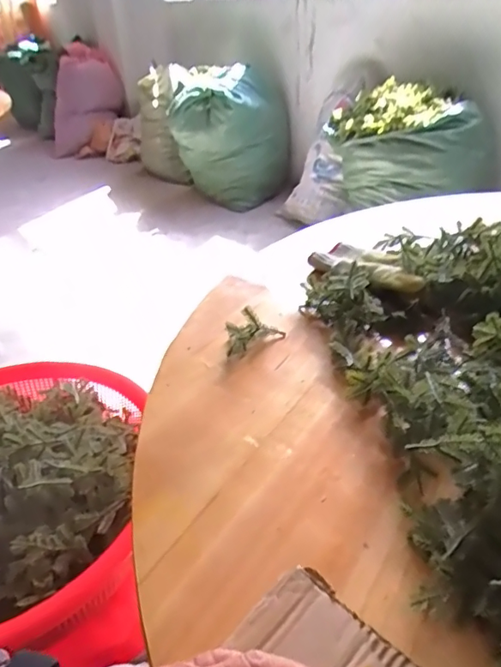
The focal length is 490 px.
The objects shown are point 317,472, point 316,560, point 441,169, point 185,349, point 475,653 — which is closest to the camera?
point 475,653

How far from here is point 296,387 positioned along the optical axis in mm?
512

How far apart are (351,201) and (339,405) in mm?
1809

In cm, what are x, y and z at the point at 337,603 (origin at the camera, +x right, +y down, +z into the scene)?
(5.8, 17.9, 32.6)

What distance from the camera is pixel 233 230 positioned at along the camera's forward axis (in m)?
2.529

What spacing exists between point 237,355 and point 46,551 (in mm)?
284

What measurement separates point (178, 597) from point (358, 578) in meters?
0.125

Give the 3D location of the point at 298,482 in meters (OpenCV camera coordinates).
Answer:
(0.041, 0.125, 0.413)

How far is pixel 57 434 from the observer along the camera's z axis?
0.619 m

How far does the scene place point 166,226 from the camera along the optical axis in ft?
9.012

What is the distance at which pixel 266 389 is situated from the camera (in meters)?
0.511

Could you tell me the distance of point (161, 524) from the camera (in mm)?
383

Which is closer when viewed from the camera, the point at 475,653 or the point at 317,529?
the point at 475,653

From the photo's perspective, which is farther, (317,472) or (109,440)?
(109,440)

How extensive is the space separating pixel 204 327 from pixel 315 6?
241.9cm

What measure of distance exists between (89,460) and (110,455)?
0.034 m

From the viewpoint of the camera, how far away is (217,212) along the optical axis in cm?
276.0

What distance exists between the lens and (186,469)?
42.7 centimetres

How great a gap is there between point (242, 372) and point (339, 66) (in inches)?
95.80

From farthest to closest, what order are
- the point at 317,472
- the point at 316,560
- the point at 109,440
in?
the point at 109,440 → the point at 317,472 → the point at 316,560

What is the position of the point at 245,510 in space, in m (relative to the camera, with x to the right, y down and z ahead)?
(-0.004, 0.141, 0.392)

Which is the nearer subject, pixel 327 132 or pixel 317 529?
pixel 317 529

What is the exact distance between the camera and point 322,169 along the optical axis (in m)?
2.440
